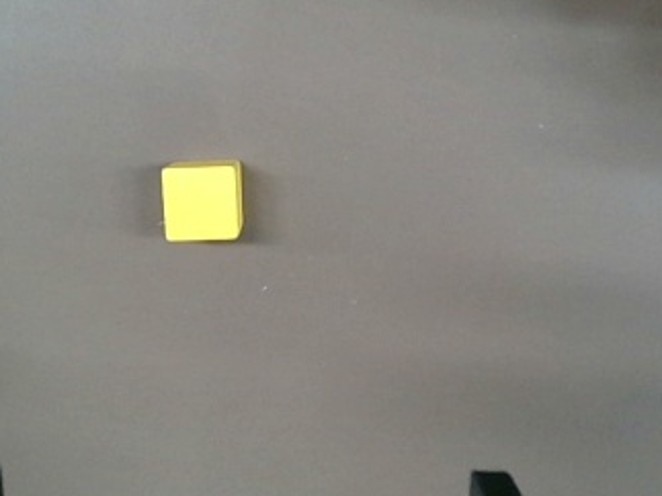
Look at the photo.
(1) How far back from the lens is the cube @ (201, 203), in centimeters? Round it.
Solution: 53 cm
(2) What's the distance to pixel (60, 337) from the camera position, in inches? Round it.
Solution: 23 in
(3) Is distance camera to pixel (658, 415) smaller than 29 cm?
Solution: no
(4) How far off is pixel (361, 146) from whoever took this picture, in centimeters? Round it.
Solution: 57 cm
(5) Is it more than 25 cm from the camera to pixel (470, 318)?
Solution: yes
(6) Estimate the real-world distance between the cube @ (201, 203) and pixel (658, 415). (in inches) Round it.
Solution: 15 in
